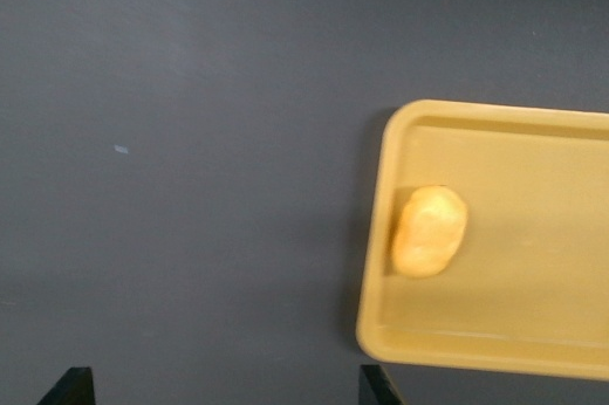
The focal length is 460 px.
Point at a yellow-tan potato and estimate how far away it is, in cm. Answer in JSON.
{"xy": [429, 237], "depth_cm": 41.2}
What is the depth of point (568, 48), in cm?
41.8
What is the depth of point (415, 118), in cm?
41.6
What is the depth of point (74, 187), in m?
0.470
